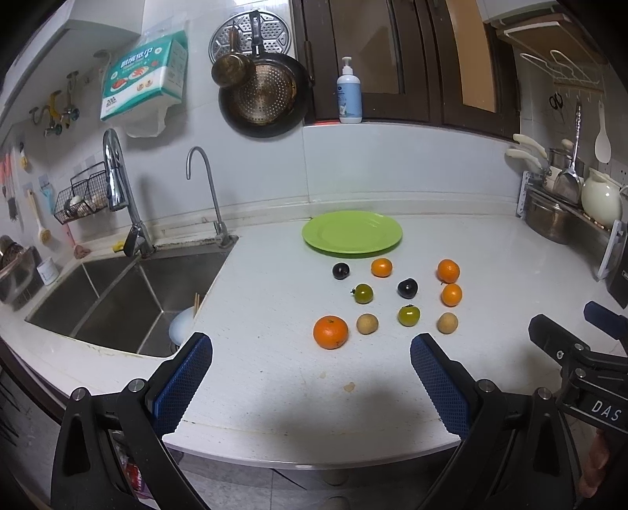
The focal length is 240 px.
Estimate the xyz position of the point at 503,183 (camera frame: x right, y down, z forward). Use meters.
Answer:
(0.629, -0.272, 0.567)

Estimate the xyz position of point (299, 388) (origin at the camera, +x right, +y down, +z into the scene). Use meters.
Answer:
(-0.013, 0.132, 0.238)

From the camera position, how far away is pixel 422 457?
6.42 inches

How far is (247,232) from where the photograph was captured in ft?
1.998

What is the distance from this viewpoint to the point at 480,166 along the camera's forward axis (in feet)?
1.799

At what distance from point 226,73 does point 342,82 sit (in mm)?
279

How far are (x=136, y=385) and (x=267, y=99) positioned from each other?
0.576m

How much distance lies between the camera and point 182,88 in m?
0.426

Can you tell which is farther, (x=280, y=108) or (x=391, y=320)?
(x=280, y=108)

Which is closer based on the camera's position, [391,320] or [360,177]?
[391,320]

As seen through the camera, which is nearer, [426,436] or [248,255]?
[426,436]

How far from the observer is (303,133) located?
0.535 meters

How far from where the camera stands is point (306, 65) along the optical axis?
0.472 m

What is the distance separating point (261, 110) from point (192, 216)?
366 millimetres

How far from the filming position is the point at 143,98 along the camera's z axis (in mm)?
350

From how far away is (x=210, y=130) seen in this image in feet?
1.706

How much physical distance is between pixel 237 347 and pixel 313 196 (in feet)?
1.501
